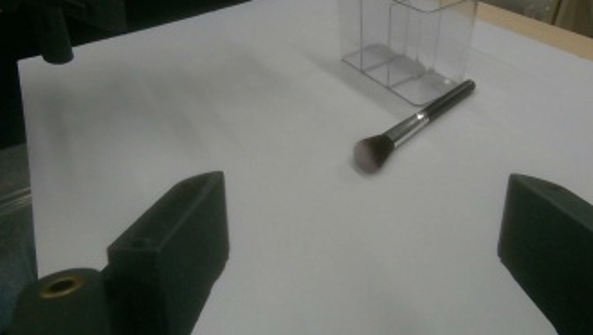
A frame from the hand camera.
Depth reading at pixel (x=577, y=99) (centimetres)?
32.9

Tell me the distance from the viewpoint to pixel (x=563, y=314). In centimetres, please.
7.1

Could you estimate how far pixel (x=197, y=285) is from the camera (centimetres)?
8.3

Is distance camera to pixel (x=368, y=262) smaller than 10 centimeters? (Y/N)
N

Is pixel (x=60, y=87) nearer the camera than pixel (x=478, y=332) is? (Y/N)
N

